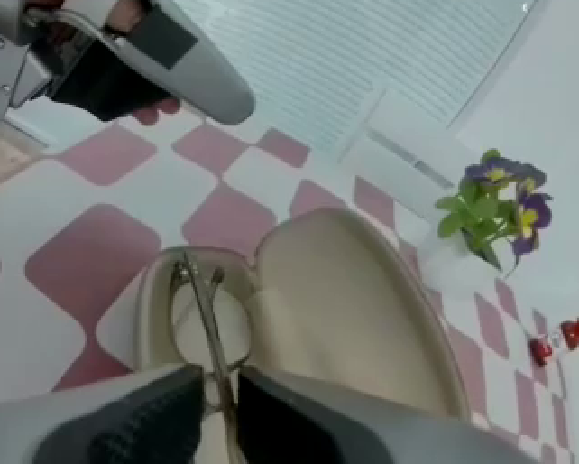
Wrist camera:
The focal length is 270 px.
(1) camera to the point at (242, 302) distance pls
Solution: It's 17.8 cm away.
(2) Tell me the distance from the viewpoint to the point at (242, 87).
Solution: Approximately 12.5 cm.
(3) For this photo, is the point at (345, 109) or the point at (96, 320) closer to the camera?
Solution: I'd say the point at (96, 320).
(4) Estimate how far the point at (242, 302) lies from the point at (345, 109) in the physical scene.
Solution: It's about 68.9 cm.
